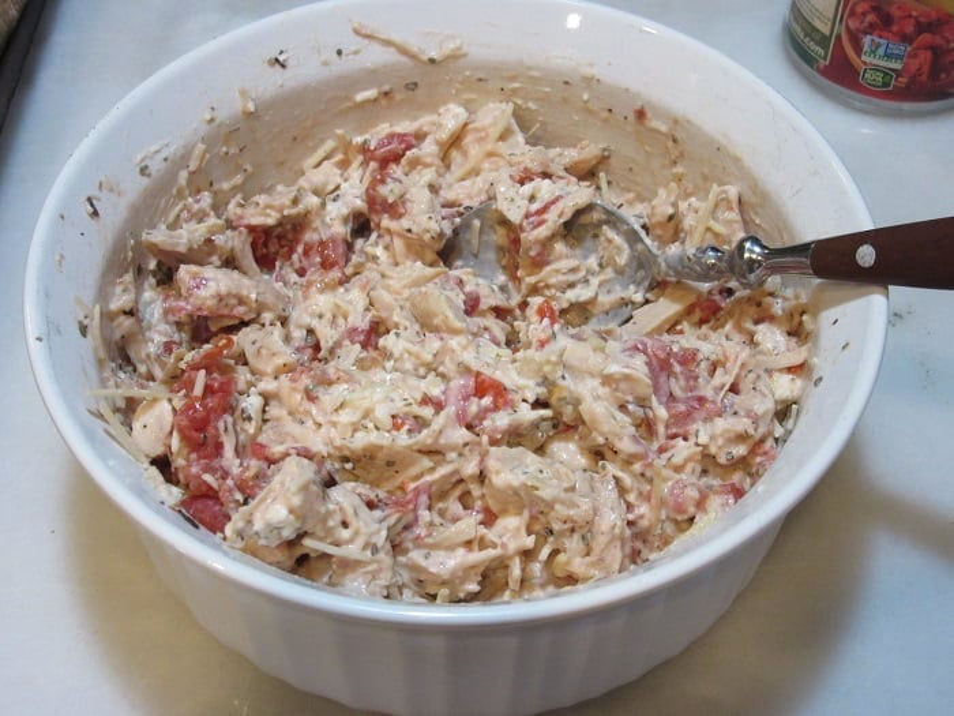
camera proximity the point at x=664, y=158 vs the diced tomato at x=203, y=412: diced tomato at x=203, y=412
the chicken mixture depth from viewpoint (mm): 412
3D distance between the chicken mixture at x=444, y=370 and the diced tomato at x=203, y=412 (mm): 67
depth reading for the point at x=265, y=90 (mm): 455
the point at x=82, y=297 camera distance (mm): 396
the point at x=593, y=224 camera distance (mm): 454
